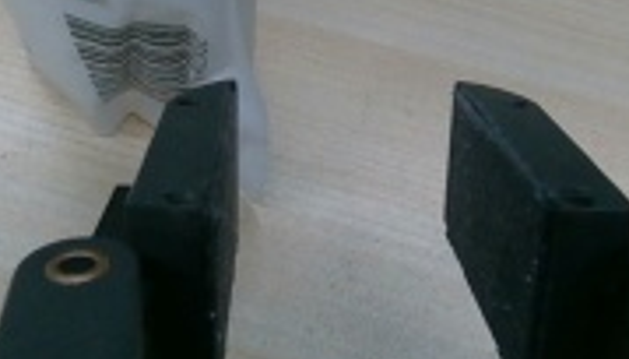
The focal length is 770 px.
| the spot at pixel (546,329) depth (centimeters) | 7.8 |
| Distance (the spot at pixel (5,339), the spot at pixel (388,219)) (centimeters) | 10.7 |
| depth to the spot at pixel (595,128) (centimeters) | 17.6 |
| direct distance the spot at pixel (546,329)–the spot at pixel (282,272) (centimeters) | 8.1 |
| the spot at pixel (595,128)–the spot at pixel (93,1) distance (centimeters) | 11.6 |
